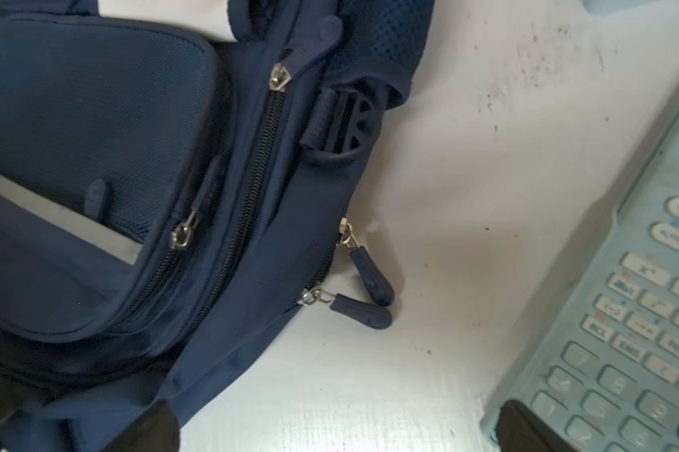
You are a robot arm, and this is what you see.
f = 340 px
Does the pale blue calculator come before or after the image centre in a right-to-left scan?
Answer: Before.
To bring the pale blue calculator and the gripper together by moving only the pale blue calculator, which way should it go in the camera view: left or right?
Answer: Left.
